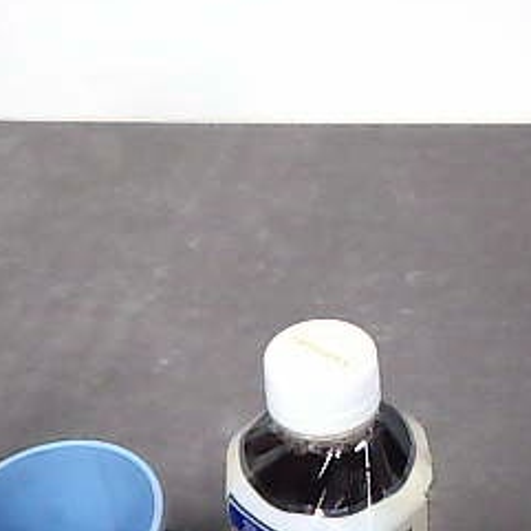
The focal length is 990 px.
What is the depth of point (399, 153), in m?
0.738
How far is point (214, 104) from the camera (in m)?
0.798
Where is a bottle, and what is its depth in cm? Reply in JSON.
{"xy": [331, 468], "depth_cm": 26.9}
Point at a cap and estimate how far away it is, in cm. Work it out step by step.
Position in the image: (322, 360)
Edges: (317, 319), (326, 436)
Size in pixels = √((326 − 317)² + (436 − 319)²) = 117 px
Physical size ≈ 3.3 cm
Depth = focal length × physical size ÷ size in pixels = 990 × 3.3 ÷ 117 = 27.9 cm
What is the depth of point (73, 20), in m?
0.775
